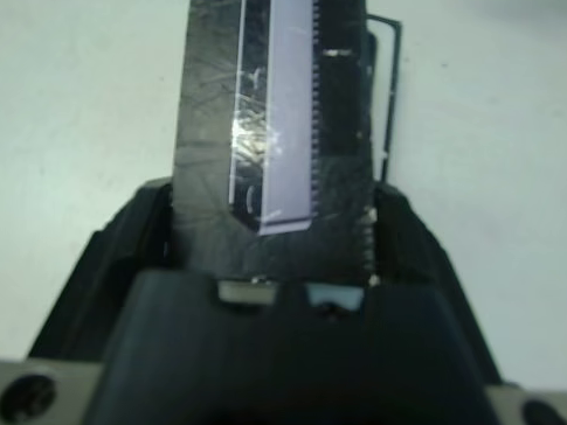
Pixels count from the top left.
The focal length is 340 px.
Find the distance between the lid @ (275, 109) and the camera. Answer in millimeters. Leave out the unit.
100

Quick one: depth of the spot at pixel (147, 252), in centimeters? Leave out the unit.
7.9

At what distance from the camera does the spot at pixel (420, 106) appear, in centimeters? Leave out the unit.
20.1

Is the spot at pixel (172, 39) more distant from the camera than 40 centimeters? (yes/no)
no

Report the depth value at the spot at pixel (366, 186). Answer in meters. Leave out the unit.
0.096

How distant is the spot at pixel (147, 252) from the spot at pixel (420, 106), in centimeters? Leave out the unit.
17.9

